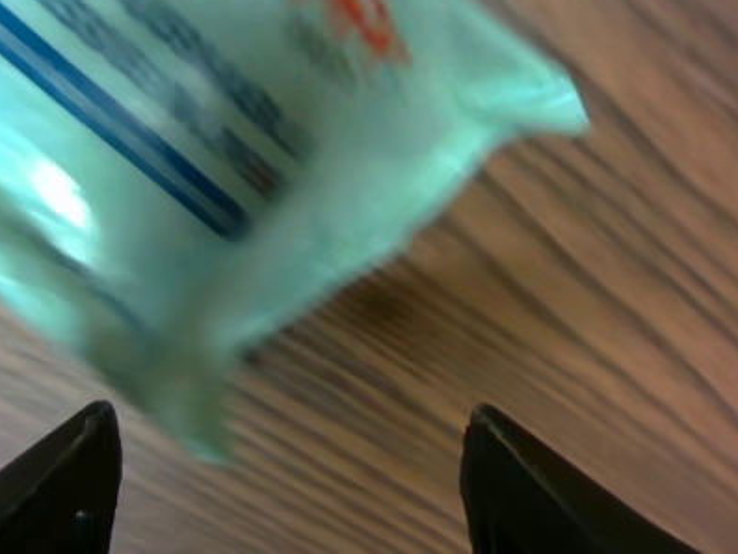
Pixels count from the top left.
(1) Say whether the teal packet at [168, 86] is less than 10 cm from the pincer tips.
Solution: Yes
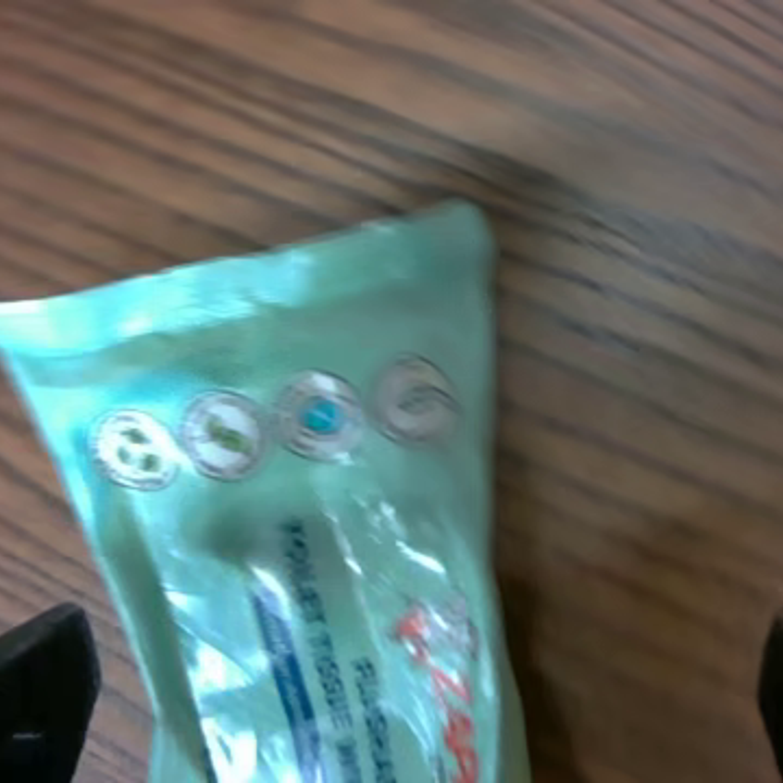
(2) Say whether the teal packet at [253, 388] is less than 11 cm from the pincer tips.
Solution: Yes
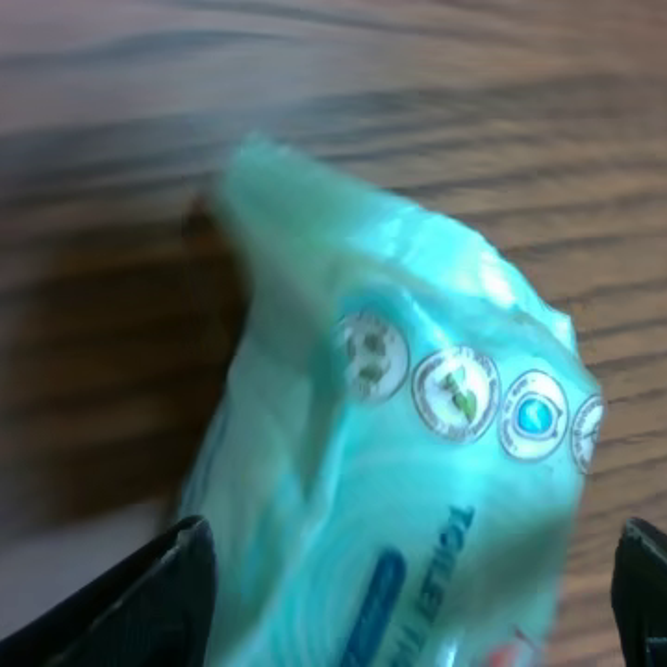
(3) Say whether the teal packet at [384, 488] is less than 1 cm from the pincer tips.
Solution: No
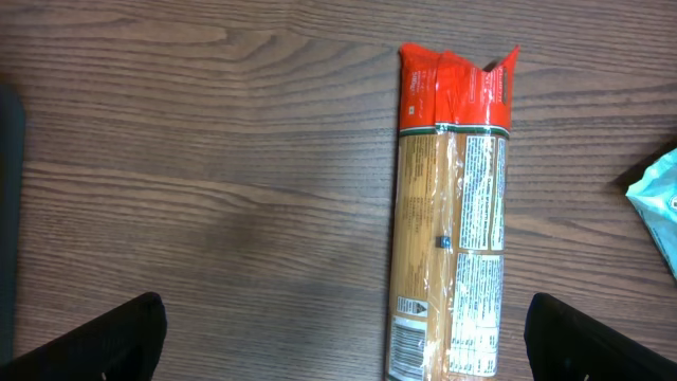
(4) Say whether the teal packet at [652, 192] is less than 50 cm from the pincer tips.
Solution: Yes
